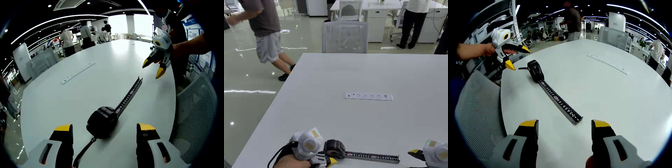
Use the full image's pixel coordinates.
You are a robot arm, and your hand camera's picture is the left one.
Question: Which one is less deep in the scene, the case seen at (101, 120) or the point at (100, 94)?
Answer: That's the case seen at (101, 120).

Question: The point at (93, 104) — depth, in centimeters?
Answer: I'd say 27.5 cm.

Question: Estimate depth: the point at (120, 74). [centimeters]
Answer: Looks like 39.0 cm.

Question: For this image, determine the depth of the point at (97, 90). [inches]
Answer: The depth is 12.8 in.

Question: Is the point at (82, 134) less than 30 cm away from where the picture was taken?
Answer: yep

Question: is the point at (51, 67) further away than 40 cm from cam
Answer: yep

